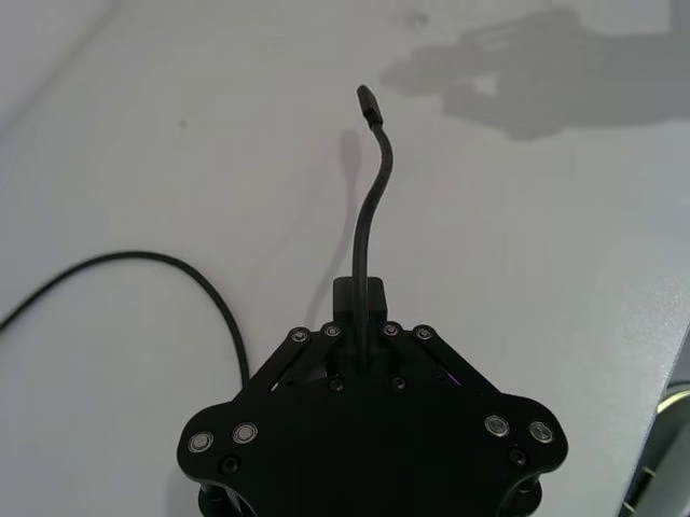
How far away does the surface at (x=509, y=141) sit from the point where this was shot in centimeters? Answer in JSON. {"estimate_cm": 24.4}
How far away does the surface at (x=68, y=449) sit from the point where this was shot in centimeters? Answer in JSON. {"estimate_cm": 20.4}
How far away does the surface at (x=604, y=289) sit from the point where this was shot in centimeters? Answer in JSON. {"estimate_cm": 20.1}
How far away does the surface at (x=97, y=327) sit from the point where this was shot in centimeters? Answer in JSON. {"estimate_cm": 23.0}
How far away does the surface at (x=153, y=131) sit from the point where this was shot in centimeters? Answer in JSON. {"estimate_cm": 28.5}
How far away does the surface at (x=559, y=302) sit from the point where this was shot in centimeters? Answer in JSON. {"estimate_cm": 20.0}
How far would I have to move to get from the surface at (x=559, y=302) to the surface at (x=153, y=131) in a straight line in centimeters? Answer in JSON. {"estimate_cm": 26.8}
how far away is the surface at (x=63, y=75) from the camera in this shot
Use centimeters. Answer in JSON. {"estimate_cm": 31.7}
